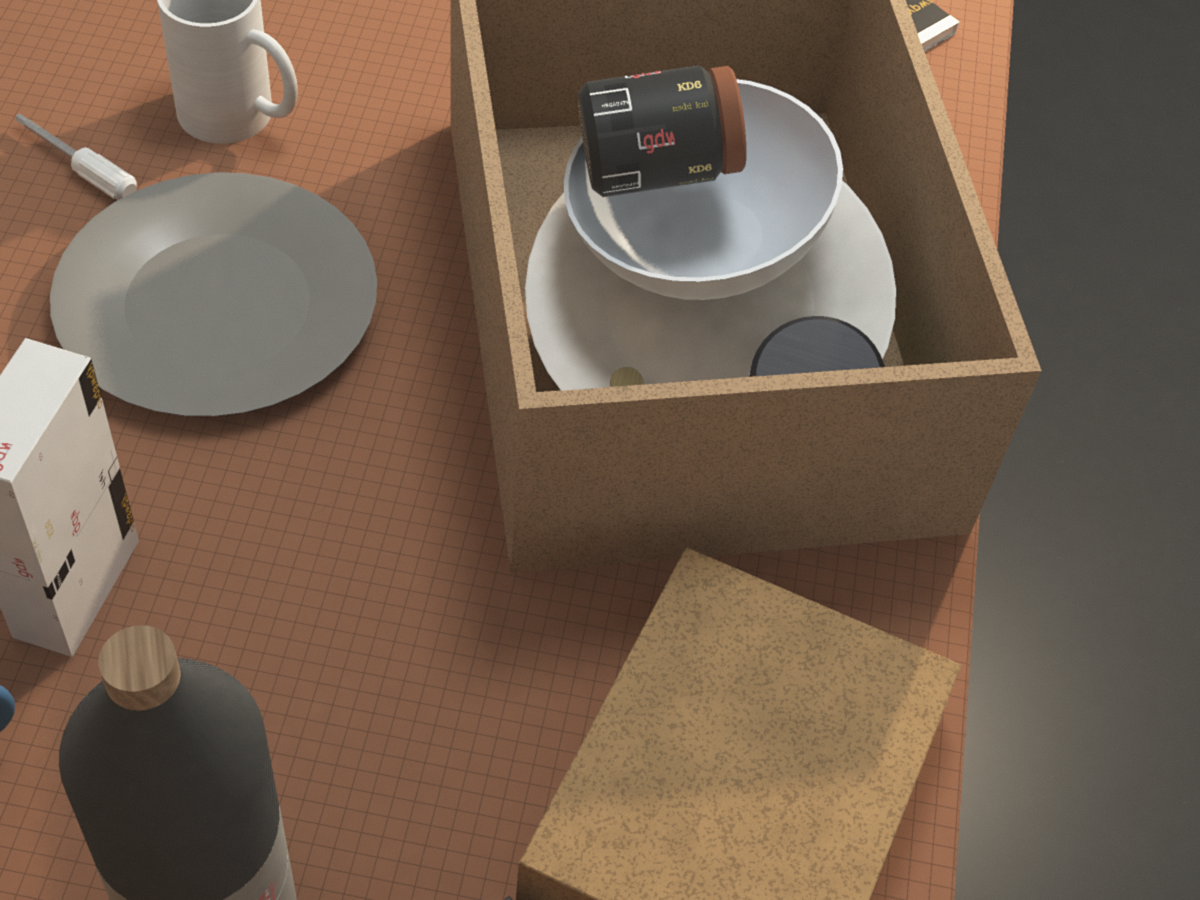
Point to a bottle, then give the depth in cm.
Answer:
[174,779], 72.8 cm

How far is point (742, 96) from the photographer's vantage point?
1.183 metres

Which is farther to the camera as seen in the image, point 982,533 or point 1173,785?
point 982,533

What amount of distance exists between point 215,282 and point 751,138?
0.382m

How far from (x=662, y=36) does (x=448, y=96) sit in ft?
0.589

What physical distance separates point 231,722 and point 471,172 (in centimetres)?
52.0

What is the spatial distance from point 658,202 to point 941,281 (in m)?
0.202

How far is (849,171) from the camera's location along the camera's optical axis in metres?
1.312

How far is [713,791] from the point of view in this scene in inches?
37.79

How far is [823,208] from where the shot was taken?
3.736 feet

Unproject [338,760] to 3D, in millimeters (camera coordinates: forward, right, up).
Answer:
(1019, -151, -180)

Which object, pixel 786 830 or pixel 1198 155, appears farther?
pixel 1198 155

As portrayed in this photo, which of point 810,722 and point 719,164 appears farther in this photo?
point 719,164

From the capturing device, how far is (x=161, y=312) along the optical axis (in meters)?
1.200

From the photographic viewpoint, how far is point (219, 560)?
1.093 m

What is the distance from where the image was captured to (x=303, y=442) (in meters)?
1.150

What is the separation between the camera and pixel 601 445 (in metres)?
1.004

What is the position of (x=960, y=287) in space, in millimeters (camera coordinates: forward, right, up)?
(1097, 224, 101)

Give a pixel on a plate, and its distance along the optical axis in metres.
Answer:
(214, 293), 1.213 metres
